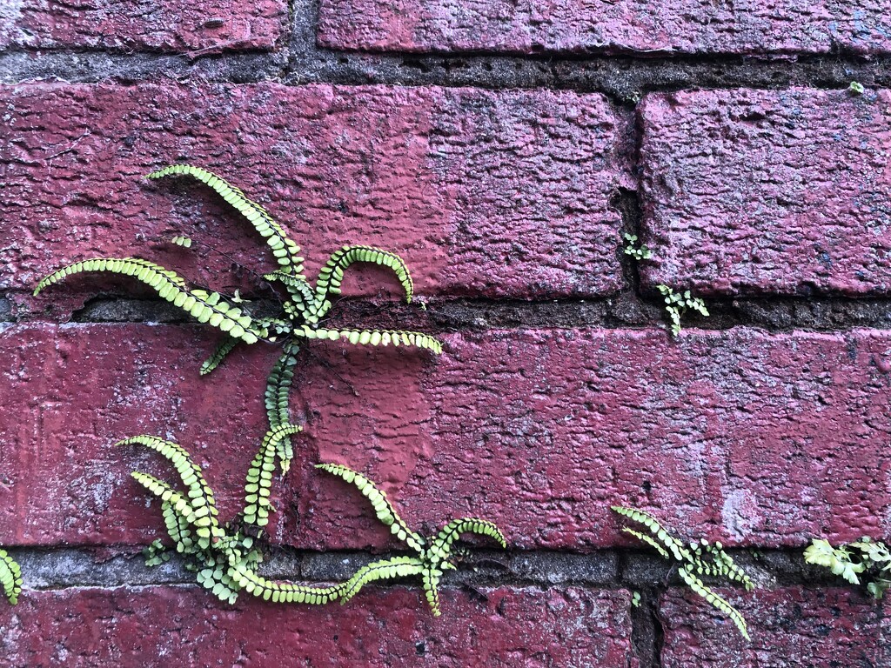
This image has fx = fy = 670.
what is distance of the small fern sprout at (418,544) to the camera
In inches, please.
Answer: 8.6
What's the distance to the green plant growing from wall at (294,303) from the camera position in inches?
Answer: 8.7
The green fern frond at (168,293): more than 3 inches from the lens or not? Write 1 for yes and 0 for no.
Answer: 1
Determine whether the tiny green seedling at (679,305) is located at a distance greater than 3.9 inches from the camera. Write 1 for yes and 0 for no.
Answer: 1
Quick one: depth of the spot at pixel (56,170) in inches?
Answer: 8.8
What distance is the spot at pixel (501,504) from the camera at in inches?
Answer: 8.7
